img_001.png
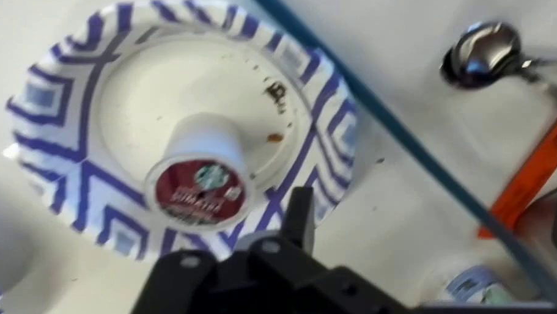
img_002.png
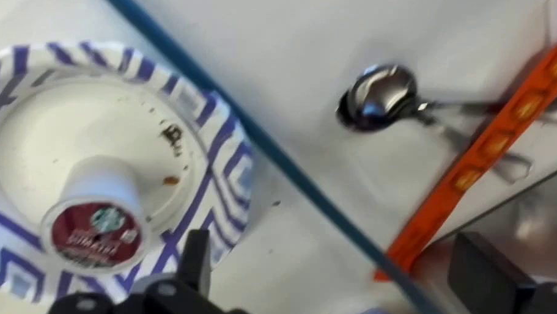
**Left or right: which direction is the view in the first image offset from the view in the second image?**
left

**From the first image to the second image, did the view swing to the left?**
no

